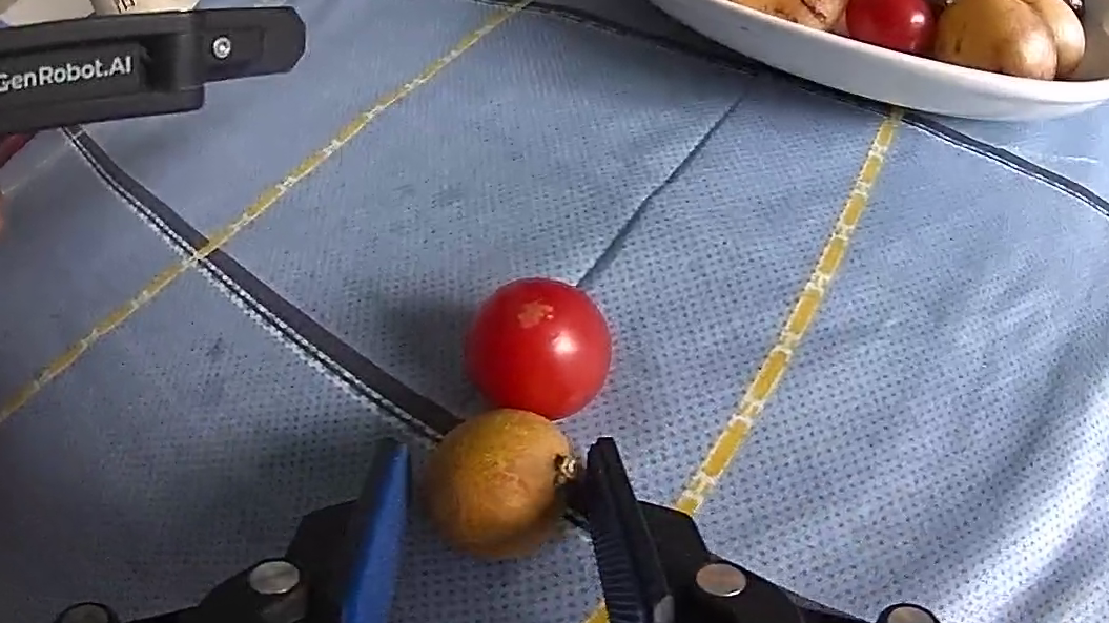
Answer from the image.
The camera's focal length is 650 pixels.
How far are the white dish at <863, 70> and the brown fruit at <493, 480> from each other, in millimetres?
151 millimetres
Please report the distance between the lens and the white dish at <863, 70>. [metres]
0.157 metres
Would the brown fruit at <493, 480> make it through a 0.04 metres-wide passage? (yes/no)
yes
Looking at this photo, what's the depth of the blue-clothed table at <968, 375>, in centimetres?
12.5 centimetres
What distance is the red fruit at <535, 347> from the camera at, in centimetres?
12.2 centimetres
